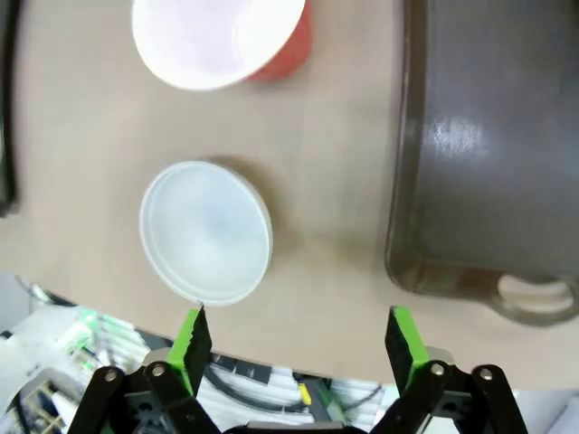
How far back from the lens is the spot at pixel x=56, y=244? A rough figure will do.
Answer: Looks like 36 cm.
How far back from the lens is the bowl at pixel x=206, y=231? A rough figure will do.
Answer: Looks like 29 cm.
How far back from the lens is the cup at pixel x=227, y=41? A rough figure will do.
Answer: Looks like 15 cm.
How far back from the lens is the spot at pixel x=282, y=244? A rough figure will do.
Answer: Looks like 28 cm.
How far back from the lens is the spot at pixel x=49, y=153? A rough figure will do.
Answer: Looks like 32 cm.
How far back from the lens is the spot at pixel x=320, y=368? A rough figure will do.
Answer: Looks like 31 cm.
